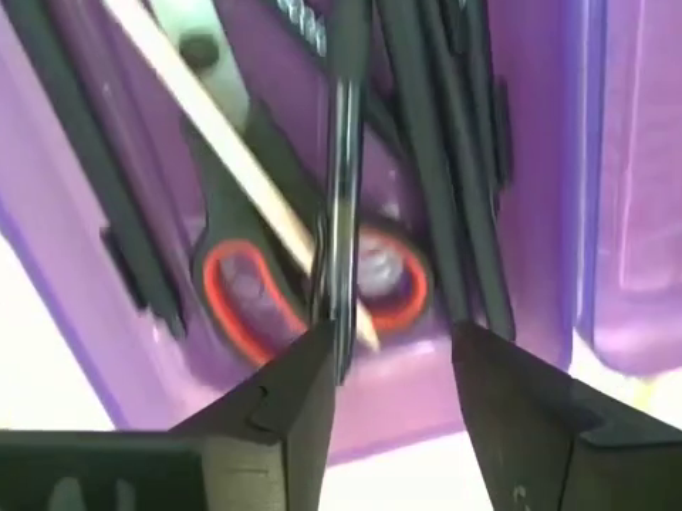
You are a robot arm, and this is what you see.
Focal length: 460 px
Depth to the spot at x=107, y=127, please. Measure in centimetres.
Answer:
12.9 centimetres from the camera.
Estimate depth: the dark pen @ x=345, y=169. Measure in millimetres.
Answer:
Estimated at 120 millimetres.
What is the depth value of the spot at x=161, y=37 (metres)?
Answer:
Around 0.115 metres.
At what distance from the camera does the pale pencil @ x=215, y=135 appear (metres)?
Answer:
The camera is 0.124 metres from the pale pencil @ x=215, y=135.
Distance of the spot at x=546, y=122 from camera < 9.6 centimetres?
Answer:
No.
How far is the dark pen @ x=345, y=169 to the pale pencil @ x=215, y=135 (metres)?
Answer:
Approximately 0.036 metres.
